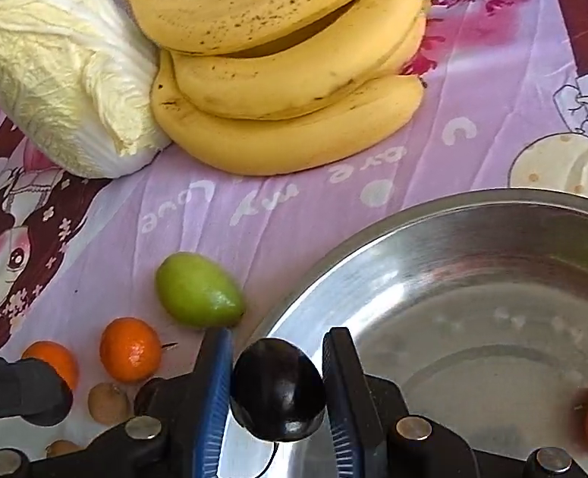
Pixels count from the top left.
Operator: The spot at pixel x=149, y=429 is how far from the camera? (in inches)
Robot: 3.2 inches.
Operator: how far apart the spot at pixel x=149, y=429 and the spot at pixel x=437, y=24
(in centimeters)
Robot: 32.0 centimeters.
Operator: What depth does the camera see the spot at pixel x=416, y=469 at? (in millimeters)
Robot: 74 millimeters.
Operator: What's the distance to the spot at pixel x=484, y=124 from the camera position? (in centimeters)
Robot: 24.6 centimeters.
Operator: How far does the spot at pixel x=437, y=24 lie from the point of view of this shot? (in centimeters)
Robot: 30.1 centimeters.
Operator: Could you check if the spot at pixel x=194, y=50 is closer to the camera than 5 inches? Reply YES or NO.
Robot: NO.
